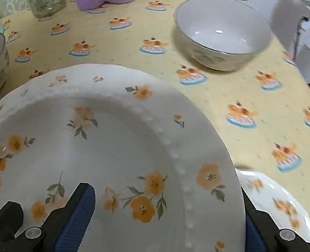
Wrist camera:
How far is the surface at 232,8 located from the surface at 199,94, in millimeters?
139 millimeters
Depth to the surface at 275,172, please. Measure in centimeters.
It's roughly 23 centimeters from the lens.
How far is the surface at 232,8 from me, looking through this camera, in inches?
It's about 11 inches away.
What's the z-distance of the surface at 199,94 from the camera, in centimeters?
That's 28 centimeters.
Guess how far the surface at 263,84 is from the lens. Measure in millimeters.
The camera is 288 millimeters from the surface at 263,84.
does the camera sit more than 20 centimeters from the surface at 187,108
no
